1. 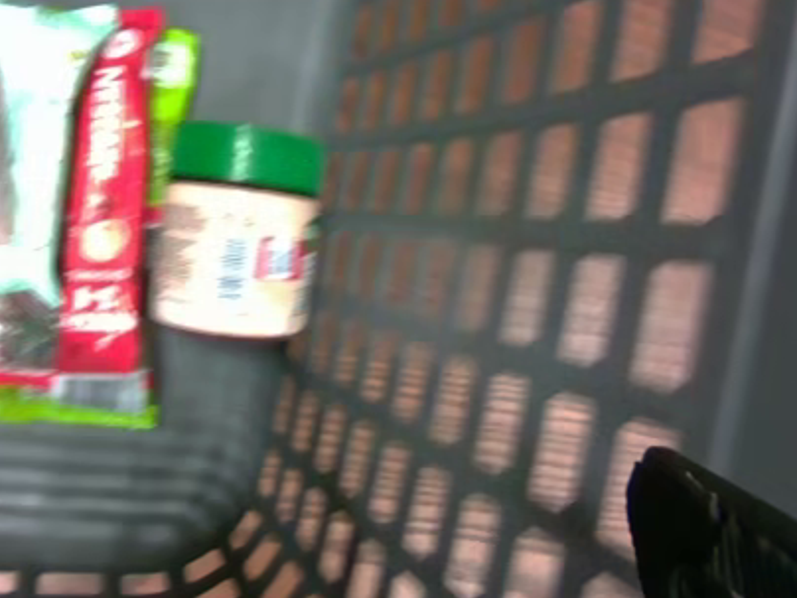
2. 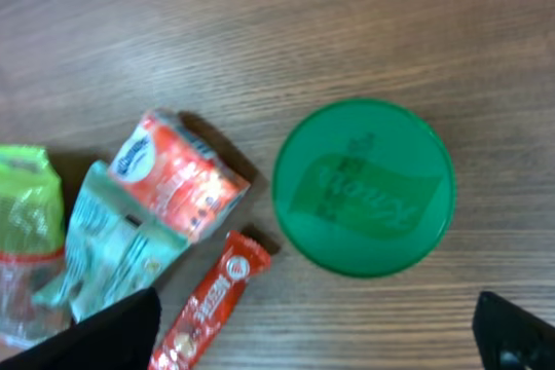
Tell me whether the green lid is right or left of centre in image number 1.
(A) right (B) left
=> B
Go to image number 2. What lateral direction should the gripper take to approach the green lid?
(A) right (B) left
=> A
